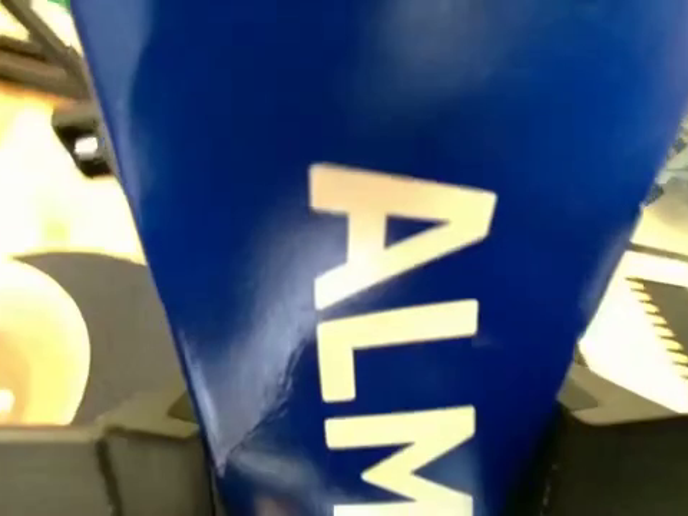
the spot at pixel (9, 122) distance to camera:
0.472 m
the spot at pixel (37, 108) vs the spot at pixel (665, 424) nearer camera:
the spot at pixel (665, 424)
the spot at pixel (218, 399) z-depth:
0.061 m
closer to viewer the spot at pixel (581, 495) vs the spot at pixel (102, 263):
the spot at pixel (581, 495)
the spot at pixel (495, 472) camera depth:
0.068 m
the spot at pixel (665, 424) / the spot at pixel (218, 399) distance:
0.050 m
